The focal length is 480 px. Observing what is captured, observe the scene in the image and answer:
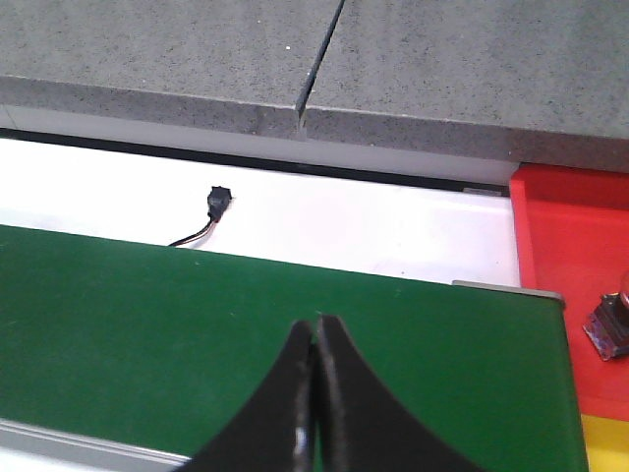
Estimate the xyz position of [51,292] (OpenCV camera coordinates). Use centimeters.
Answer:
(-19.3, 5.0, 36.3)

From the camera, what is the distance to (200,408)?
11.90 inches

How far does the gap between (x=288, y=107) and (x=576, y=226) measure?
307mm

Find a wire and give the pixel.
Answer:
[216, 203]

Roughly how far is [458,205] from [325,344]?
43.9cm

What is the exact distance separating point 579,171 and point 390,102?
0.195 meters

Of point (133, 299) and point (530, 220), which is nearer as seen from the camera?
point (133, 299)

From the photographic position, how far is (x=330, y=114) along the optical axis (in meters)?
0.468

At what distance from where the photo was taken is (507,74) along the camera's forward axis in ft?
1.640

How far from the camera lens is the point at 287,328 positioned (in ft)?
1.106

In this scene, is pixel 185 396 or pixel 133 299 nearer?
pixel 185 396

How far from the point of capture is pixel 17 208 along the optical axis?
519 mm

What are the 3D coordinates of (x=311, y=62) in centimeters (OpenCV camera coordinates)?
(0.0, -17.6, 52.6)

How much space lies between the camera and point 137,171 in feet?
1.824

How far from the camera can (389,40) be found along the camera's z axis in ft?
1.814

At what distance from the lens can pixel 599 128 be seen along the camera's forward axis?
0.438 meters

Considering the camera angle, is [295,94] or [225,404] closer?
[225,404]

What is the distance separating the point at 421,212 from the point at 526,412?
0.240m

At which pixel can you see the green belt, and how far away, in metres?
(197, 315), 0.346 metres

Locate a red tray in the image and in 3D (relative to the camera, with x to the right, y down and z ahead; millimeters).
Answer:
[575, 266], at (243, 39, 450)
